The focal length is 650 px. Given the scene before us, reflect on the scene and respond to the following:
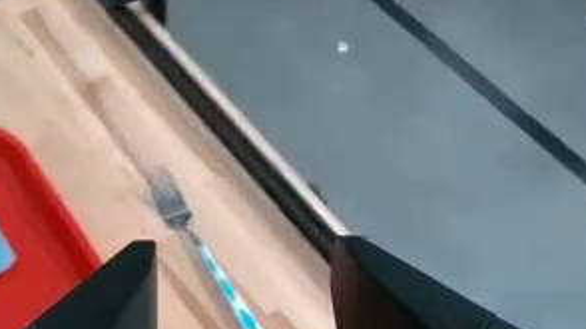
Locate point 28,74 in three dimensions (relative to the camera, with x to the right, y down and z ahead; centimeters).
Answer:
(-29.8, -10.2, 69.2)

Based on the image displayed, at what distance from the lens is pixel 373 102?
2.052 meters

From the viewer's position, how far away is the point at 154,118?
697mm

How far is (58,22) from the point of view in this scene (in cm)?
74.7

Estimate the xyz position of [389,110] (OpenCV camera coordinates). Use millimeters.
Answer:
(283, -165, 2042)

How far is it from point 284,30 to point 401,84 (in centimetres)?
41.6

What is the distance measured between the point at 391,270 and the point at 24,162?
22.96 inches

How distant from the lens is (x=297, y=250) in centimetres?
64.4

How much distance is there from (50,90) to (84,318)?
67.0 centimetres

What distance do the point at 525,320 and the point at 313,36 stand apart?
105.2 cm

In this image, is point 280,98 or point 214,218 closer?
point 214,218

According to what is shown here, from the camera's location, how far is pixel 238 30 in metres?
2.118

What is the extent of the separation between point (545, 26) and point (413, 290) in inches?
101.24

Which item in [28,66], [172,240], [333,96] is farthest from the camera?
[333,96]

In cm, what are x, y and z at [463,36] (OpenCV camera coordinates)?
(56.8, -43.7, 232.7)

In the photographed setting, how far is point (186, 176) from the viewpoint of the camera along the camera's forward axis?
0.663 m

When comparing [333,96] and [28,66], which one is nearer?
[28,66]

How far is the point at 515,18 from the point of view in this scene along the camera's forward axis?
244.8 cm

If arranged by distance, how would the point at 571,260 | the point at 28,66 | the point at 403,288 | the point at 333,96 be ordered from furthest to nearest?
the point at 333,96, the point at 571,260, the point at 28,66, the point at 403,288

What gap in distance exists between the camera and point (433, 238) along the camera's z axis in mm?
1795

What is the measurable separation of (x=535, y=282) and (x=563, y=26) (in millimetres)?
1107

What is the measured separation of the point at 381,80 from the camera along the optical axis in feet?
6.936

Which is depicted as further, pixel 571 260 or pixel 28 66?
pixel 571 260
